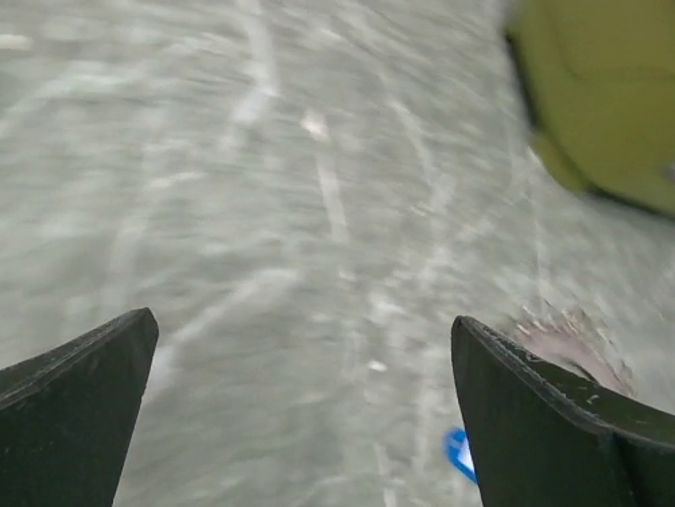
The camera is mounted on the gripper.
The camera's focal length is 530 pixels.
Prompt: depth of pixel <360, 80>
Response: Looks like 40 centimeters.

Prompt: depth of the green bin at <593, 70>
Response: Looks like 43 centimeters.

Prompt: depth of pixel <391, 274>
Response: Looks like 33 centimeters.

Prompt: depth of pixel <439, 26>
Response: Looks like 49 centimeters.

